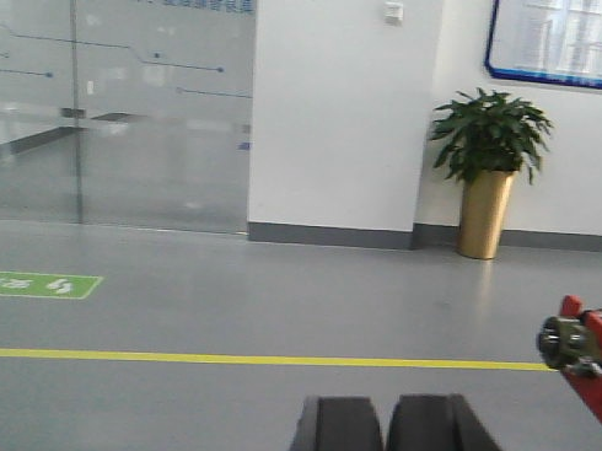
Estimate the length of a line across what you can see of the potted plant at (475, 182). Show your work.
Real span ≈ 88.4 cm
Endpoints: (458, 246), (500, 93)
Span in pixels = √((500 − 458)² + (246 − 93)²) = 159 px
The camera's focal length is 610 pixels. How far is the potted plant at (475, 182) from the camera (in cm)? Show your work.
Depth = focal length × real span / span in pixels = 610 × 88.4 / 159 = 339.1 cm
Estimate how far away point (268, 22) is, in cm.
304.9
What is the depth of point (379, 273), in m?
3.097
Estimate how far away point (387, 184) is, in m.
3.391
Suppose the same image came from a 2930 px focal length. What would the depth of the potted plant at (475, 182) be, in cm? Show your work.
Depth = focal length × real span / span in pixels = 2930 × 88.4 / 159 = 1629.0 cm
